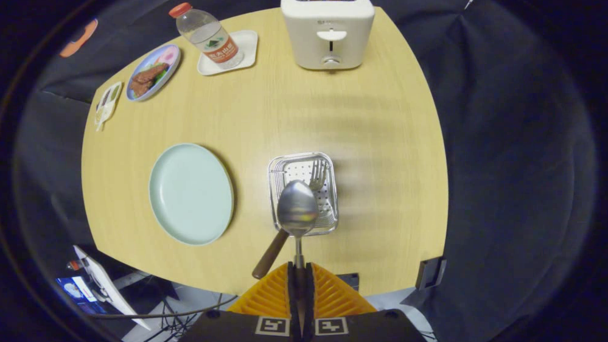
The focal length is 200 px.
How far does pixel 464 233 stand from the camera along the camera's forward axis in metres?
0.306

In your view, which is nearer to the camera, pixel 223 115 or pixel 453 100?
pixel 223 115

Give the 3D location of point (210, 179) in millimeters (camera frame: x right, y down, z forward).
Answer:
(-165, 15, 320)

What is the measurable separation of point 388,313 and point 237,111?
37.3 centimetres

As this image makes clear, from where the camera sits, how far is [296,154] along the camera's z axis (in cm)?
30.3

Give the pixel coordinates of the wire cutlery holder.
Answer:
[299, 170]

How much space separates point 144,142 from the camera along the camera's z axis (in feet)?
1.117

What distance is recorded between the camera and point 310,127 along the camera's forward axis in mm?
319

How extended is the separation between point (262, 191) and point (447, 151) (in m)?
0.430

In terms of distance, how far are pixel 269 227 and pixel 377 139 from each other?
24.8 cm

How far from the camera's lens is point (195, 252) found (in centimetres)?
32.0

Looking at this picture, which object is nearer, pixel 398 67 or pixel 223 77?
pixel 398 67

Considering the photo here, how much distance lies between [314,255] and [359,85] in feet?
1.155

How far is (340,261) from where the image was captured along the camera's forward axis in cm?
30.0

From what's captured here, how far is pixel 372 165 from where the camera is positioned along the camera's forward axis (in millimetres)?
305

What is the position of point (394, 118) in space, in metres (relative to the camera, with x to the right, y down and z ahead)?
(0.157, -0.107, 0.305)

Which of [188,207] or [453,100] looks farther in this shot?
[453,100]

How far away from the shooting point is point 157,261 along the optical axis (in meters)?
0.328
